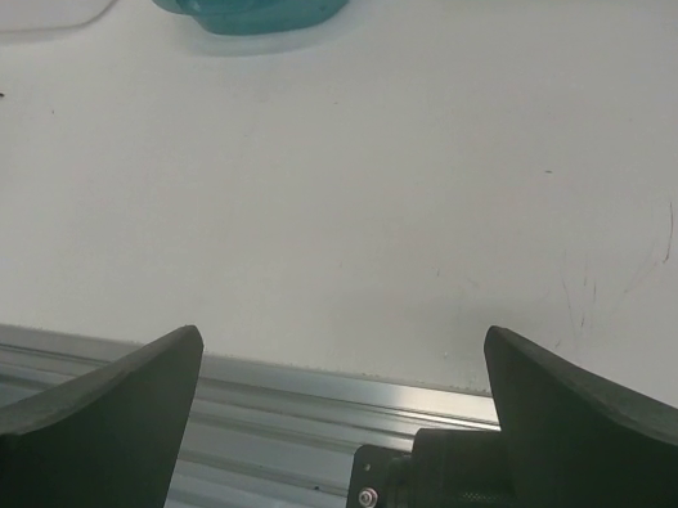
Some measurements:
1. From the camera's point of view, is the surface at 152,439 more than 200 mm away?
No.
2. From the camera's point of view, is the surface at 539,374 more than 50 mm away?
Yes.
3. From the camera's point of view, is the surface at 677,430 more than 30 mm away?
Yes.
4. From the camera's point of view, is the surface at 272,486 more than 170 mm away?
Yes.
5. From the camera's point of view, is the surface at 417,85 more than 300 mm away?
Yes.
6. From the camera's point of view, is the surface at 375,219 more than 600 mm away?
No.
